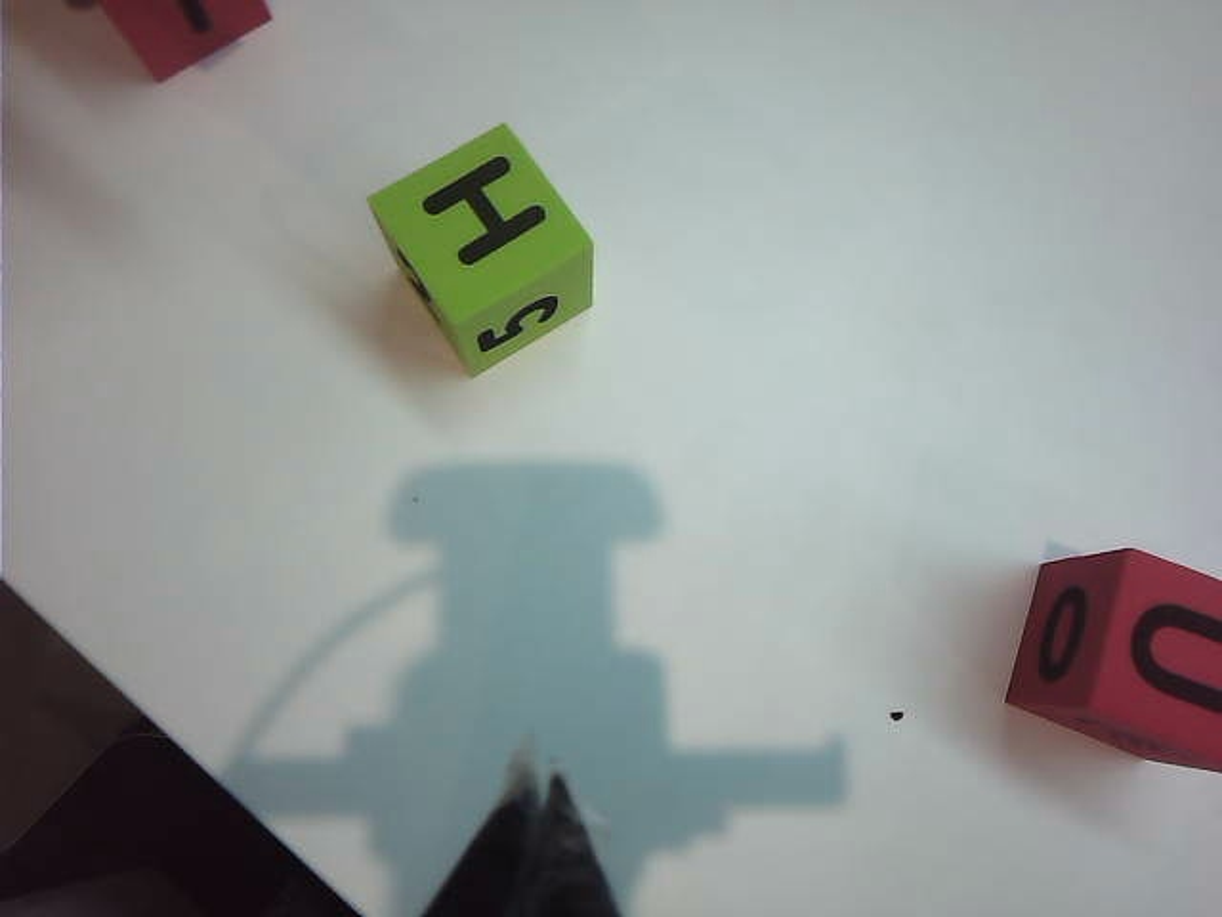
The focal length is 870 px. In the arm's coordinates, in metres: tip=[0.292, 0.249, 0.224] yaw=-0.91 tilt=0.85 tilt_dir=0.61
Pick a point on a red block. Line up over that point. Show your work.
Red block: at (1117, 660)
Where the gripper would land: (559, 743)
Gap right in the picture: about 0.158 m
Gap up in the picture: about 0.028 m
Picture right, in the arm's axes = (cos(yaw), sin(yaw)) = (cos(-0.91), sin(-0.91)) = (0.614, -0.790)
Picture up, in the arm's axes = (-sin(yaw), cos(yaw)) = (0.790, 0.614)
Move = gap right * picture right + gap up * picture up = 0.158 * (0.614, -0.790) + 0.028 * (0.790, 0.614) = (0.119, -0.108) m
Target = tip + move = (0.292, 0.249) + (0.119, -0.108) = (0.411, 0.141) m
Length of the move = sqrt(0.119^2 + (-0.108)^2) = 0.161 m
Lined up before the move (within 0.02 m)? 0.161 >= 0.02, so no
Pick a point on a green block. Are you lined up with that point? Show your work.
Green block: at (482, 234)
Where the gripper would land: (559, 743)
Gap right in the picture: about -0.030 m
Gap up in the picture: about 0.150 m
Picture right, in the arm's axes = (cos(yaw), sin(yaw)) = (cos(-0.91), sin(-0.91)) = (0.614, -0.790)
Picture up, in the arm's axes = (-sin(yaw), cos(yaw)) = (0.790, 0.614)
Move = gap right * picture right + gap up * picture up = -0.030 * (0.614, -0.790) + 0.150 * (0.790, 0.614) = (0.100, 0.116) m
Target = tip + move = (0.292, 0.249) + (0.100, 0.116) = (0.392, 0.365) m
Length of the move = sqrt(0.100^2 + 0.116^2) = 0.153 m
Lined up (within 0.02 m)? 0.153 >= 0.02, so no
